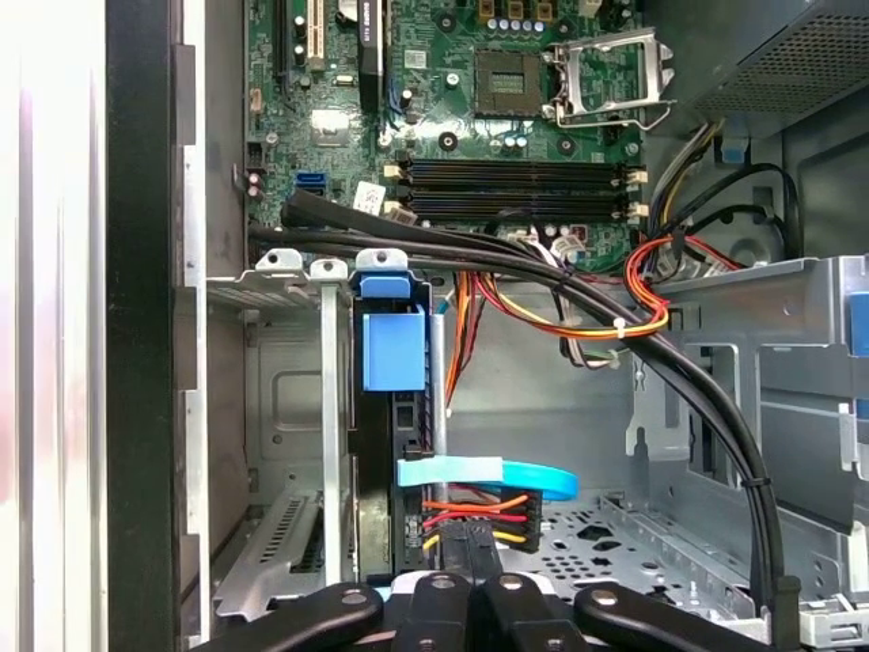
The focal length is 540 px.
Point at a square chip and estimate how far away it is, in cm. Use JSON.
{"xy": [508, 75], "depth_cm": 33.4}
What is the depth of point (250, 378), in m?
0.327
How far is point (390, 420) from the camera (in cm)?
18.6
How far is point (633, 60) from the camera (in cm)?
33.8
